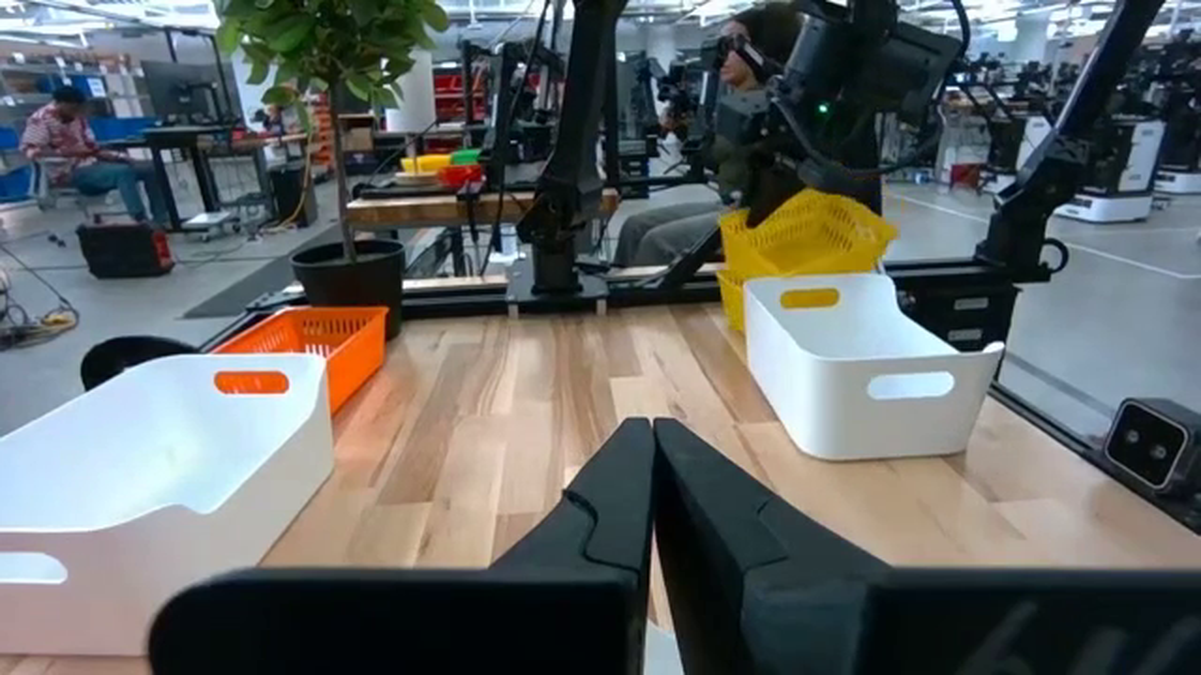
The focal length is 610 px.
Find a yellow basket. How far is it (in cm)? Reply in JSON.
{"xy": [822, 235], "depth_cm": 62.7}
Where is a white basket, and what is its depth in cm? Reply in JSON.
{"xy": [160, 479], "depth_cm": 43.4}
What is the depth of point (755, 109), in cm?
58.8
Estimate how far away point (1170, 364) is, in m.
2.743
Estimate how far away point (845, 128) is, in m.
0.552
